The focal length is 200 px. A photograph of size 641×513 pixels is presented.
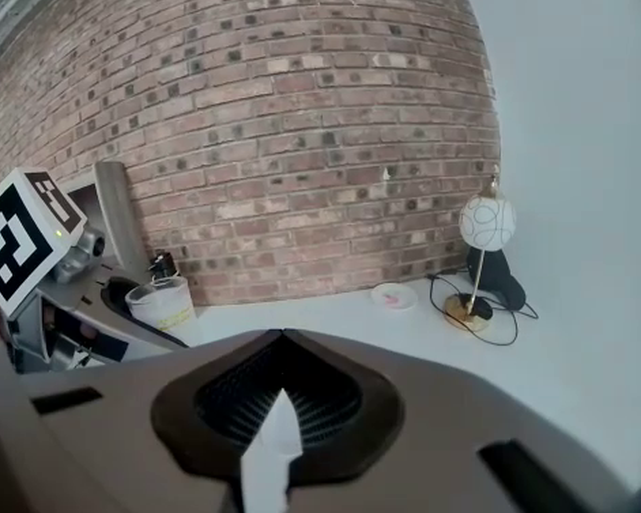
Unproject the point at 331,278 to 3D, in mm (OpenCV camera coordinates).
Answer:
(38, 75, 718)

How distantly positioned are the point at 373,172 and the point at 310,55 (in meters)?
0.391

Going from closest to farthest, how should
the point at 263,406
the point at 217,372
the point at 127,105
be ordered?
1. the point at 217,372
2. the point at 263,406
3. the point at 127,105

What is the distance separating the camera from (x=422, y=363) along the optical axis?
0.241 ft

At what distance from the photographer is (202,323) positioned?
61.2 cm

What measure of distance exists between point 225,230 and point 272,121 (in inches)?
14.13

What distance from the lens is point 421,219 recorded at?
683 millimetres

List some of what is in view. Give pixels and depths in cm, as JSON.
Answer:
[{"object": "cup", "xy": [157, 300], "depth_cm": 12.6}]

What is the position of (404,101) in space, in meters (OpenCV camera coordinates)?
(0.275, -0.457, 0.519)

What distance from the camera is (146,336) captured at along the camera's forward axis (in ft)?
0.352

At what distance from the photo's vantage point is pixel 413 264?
0.750m

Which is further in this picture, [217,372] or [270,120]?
[270,120]

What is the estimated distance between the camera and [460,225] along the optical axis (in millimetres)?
448

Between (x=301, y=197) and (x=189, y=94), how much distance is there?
0.463m

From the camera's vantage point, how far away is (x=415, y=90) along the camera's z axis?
1.669 feet

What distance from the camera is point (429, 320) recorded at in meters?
0.584

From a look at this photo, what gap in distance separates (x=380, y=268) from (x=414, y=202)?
25.2cm

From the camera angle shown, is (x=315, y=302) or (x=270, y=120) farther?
(x=315, y=302)
